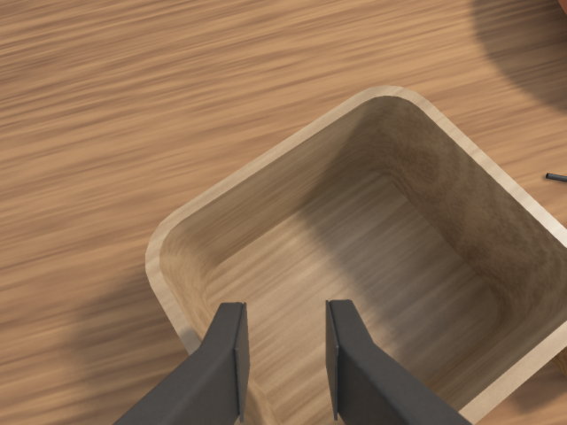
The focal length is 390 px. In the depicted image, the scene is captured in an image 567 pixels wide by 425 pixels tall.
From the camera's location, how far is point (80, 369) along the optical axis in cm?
19.2

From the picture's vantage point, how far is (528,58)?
9.41 inches

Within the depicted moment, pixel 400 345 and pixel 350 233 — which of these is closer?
pixel 400 345

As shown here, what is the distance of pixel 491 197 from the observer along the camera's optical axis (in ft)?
0.484

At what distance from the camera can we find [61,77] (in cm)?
26.2

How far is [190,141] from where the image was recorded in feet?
0.774

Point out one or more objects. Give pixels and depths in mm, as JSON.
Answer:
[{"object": "bin", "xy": [377, 245], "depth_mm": 200}]

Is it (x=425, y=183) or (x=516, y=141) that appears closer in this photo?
(x=425, y=183)

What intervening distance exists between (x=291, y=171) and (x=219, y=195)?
36mm

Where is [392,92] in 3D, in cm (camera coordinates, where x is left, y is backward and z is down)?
(-4.4, -15.7, -4.8)

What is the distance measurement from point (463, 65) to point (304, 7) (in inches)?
4.44

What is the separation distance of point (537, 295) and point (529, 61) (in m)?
0.160

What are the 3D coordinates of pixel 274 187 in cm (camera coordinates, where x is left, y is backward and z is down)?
(0.4, -16.9, -1.1)

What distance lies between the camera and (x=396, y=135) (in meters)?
0.178

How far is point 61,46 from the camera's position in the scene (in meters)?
0.272

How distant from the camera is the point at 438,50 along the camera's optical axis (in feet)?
0.809

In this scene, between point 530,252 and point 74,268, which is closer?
point 530,252

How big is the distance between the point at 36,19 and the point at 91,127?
0.112 m
